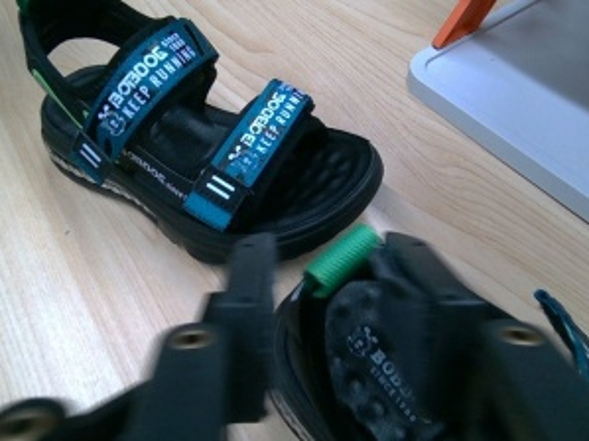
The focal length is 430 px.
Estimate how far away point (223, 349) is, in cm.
6.6
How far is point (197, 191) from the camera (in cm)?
16.6
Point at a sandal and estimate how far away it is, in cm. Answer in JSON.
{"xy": [231, 176], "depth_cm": 16.9}
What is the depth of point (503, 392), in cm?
6.1
